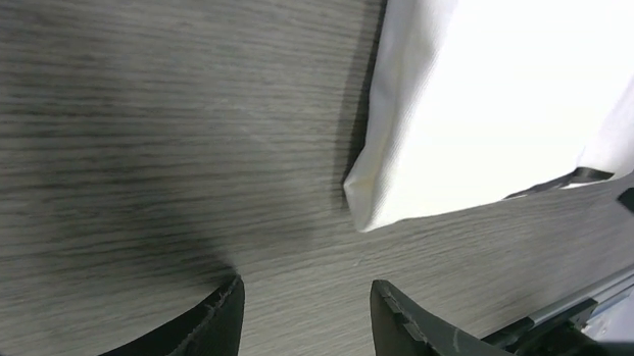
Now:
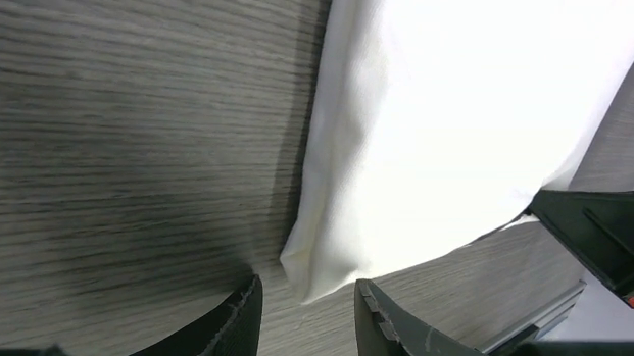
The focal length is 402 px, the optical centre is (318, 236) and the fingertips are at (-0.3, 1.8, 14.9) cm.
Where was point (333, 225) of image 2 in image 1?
[398, 154]
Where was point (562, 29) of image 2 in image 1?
out of view
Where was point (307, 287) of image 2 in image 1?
[368, 217]
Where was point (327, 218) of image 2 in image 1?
[392, 146]
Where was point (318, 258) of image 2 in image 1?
[380, 188]
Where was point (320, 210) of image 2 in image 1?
[385, 137]
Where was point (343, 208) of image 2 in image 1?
[409, 133]
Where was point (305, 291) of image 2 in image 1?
[367, 221]
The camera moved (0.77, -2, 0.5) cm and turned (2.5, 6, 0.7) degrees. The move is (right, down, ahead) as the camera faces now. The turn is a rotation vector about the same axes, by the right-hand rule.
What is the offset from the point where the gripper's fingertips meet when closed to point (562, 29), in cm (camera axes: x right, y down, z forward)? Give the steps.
Same point in image 1: out of view, so can't triangulate
Estimated depth: about 19.3 cm
Right of the camera: about 11.9 cm
Down from the camera: about -10.1 cm
From the fingertips = (right, down, depth) - fingertips = (11.9, -10.1, 19.3) - (-0.3, 1.8, 14.9) = (12.2, -11.9, 4.4) cm
Would closing now pinch that exact spot? no
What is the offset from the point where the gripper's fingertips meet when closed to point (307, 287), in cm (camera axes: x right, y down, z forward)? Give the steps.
Same point in image 1: (368, 217)
Lens distortion: small
Without the rotation = (368, 217) rotated by (-2.5, -6, -0.7) degrees = (325, 234)
Shift in y = 234 - 287 = -53 px
Pixels from centre = 234 - 236 = -2 px
Depth = (focal length * move down - pixels from centre * move ahead) / shift = (402 * (-2) - (-2) * 0.5) / (-53) = (-804 - (-1)) / (-53) = -803 / (-53) = 15.2 cm
Right of the camera = (x - centre x) * depth / focal length = (307 - 318) * 15.2 / 402 = -0.4 cm
Down from the camera = (y - centre y) * depth / focal length = (287 - 236) * 15.2 / 402 = 1.9 cm
From the fingertips = (right, down, depth) - fingertips = (-0.4, 1.9, 15.2) - (-0.3, 1.8, 14.9) = (-0.1, 0.1, 0.3) cm
Would closing now pinch that exact spot? yes
